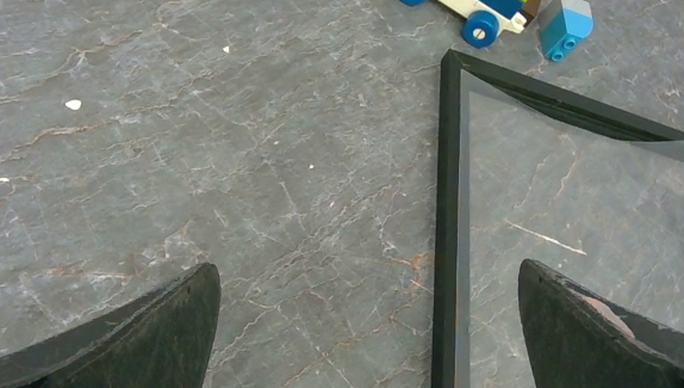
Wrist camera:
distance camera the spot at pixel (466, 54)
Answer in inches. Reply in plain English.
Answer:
Maybe 16.2 inches.
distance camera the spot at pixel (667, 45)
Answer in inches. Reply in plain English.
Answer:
Maybe 20.4 inches.
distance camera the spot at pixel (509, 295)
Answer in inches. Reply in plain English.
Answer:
Maybe 12.8 inches.
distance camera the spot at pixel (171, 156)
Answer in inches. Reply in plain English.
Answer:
Maybe 11.7 inches.
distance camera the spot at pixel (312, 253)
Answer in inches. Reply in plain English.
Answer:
Maybe 11.7 inches.
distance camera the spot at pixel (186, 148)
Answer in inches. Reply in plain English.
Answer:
Maybe 11.9 inches.
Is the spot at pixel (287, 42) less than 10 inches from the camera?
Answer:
nope
